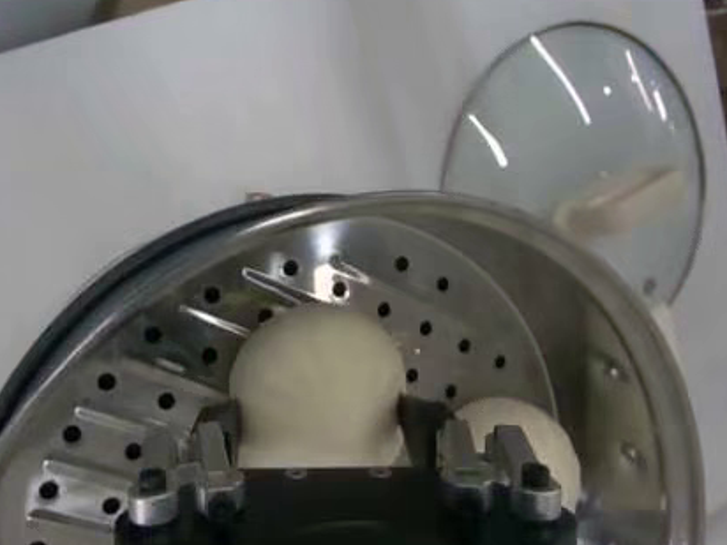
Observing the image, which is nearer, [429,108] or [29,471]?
[29,471]

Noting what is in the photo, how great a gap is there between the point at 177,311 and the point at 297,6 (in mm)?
258

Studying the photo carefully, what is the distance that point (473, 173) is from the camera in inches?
18.32

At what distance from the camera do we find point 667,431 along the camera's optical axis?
0.262 meters

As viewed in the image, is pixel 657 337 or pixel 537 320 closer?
pixel 657 337

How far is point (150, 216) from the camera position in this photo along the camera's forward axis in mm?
355

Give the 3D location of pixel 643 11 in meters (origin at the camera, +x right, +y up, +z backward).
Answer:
(0.240, 0.226, -0.534)

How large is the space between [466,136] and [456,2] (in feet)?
0.326

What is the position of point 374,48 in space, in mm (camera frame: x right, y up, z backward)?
(7, 159, -419)

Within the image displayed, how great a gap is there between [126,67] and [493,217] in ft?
0.847

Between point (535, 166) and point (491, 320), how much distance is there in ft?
0.774

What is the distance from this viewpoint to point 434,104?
1.463ft

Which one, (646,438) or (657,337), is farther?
(646,438)

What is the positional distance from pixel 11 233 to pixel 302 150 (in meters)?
0.192

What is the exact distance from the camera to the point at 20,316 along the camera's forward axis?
1.064 ft

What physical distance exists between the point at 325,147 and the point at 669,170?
26.8 cm

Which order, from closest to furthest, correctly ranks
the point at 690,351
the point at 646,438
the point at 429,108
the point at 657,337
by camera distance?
1. the point at 657,337
2. the point at 646,438
3. the point at 429,108
4. the point at 690,351

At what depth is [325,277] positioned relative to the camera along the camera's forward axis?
254mm

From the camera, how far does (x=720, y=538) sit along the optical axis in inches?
24.39

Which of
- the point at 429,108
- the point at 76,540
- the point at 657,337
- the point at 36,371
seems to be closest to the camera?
the point at 36,371

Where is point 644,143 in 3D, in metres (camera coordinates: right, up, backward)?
(0.248, 0.114, -0.547)

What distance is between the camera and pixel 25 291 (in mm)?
324

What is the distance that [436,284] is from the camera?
0.281m
